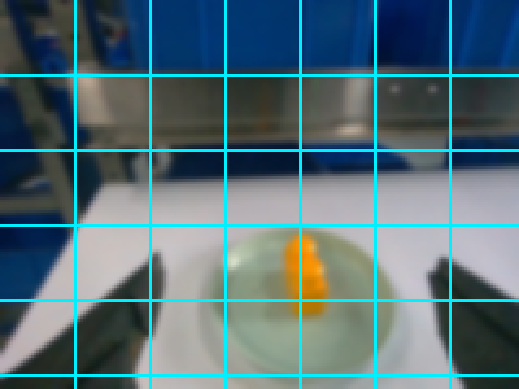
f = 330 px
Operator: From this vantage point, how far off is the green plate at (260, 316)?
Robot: About 12.3 inches
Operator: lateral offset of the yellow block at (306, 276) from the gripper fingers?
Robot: Right by 1.1 inches
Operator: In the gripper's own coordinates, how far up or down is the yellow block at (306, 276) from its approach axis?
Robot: Down by 5.3 inches
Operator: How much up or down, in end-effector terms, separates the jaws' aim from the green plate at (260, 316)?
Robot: Down by 7.2 inches
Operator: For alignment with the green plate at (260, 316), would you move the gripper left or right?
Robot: Left
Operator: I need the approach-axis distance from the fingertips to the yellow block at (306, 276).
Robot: About 5.6 inches
